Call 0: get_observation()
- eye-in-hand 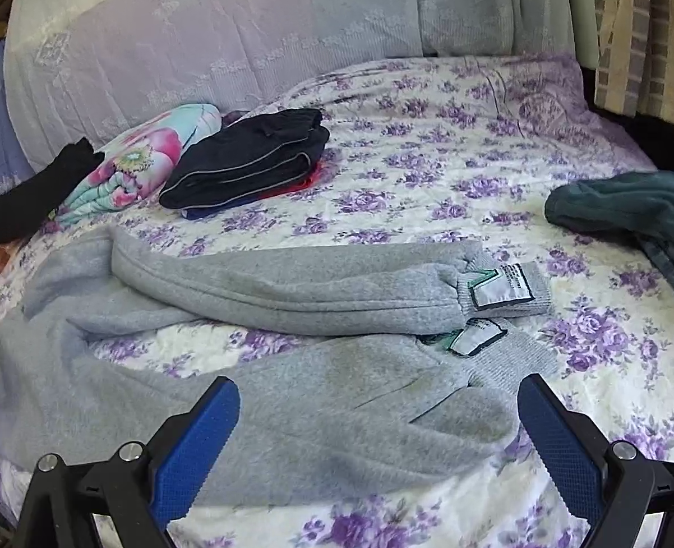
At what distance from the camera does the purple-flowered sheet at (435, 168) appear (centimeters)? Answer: around 50.5 cm
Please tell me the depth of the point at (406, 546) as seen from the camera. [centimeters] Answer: around 13.1 cm
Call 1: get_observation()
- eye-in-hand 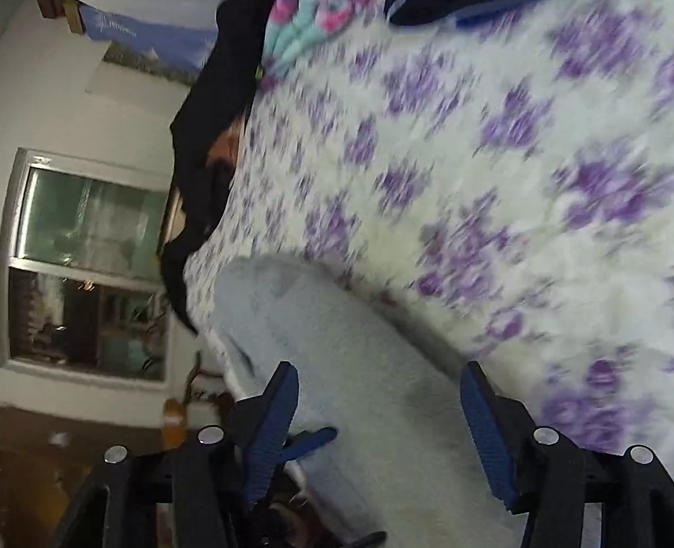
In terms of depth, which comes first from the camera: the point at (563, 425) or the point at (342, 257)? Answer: the point at (563, 425)
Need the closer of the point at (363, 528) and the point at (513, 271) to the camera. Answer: the point at (513, 271)
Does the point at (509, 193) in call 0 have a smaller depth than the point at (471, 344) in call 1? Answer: no
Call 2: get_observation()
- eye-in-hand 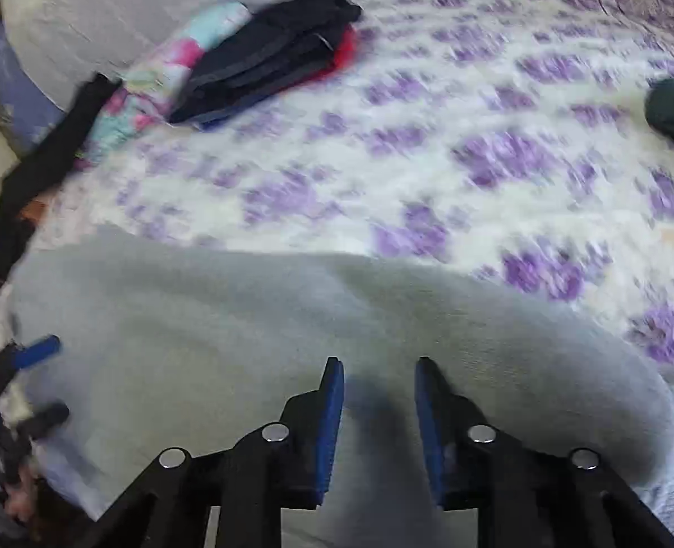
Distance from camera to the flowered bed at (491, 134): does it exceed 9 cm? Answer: yes
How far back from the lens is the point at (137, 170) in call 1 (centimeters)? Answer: around 158.6 cm
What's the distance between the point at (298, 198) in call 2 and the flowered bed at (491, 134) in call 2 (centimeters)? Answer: around 14.5 cm
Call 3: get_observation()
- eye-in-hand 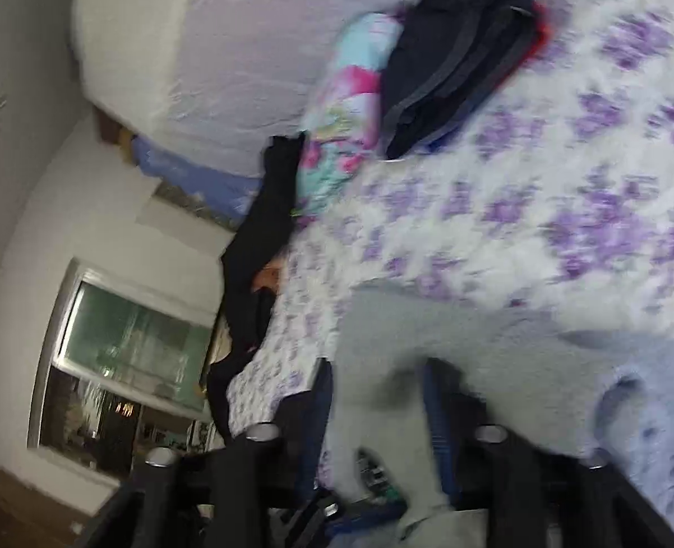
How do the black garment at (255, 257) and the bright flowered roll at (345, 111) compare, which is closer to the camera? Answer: the bright flowered roll
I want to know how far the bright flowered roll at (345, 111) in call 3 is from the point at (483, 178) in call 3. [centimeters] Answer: around 38.0 cm
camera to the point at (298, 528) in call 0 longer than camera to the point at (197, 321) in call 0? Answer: no
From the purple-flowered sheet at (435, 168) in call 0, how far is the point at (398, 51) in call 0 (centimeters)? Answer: around 48.6 cm
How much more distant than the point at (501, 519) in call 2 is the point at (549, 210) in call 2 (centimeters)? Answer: around 11.3 cm
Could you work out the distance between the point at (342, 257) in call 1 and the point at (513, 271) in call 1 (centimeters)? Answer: around 16.2 cm
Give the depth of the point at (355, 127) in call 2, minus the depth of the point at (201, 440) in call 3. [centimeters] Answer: -159.5 cm
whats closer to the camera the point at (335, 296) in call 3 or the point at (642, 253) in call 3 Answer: the point at (642, 253) in call 3
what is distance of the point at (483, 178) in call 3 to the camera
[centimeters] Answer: around 28.9 cm
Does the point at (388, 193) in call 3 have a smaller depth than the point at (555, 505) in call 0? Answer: no
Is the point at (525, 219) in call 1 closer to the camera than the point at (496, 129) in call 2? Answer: yes
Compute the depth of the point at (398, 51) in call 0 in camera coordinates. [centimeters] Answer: around 75.6 cm
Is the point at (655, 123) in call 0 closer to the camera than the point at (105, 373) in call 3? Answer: yes
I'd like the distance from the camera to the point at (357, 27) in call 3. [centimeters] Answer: around 69.0 cm
